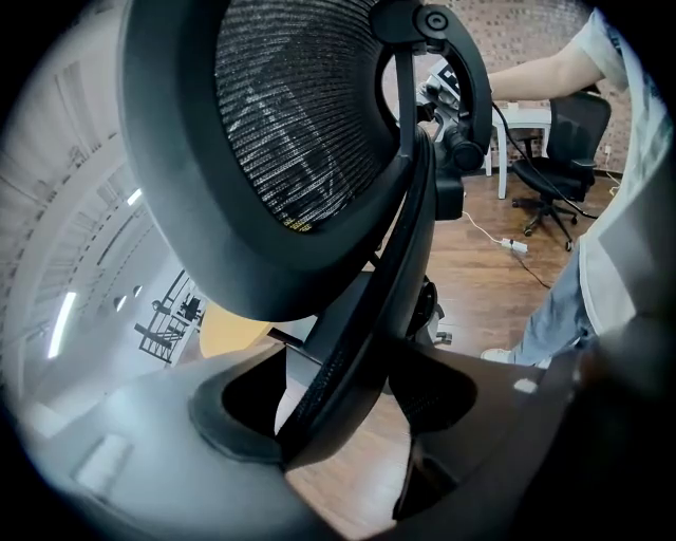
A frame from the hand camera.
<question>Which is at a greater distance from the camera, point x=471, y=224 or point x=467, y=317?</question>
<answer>point x=471, y=224</answer>
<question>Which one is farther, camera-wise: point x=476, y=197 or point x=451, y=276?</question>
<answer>point x=476, y=197</answer>
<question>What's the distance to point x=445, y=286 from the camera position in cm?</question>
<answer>105.6</answer>
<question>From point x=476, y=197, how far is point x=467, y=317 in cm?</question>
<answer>133.4</answer>
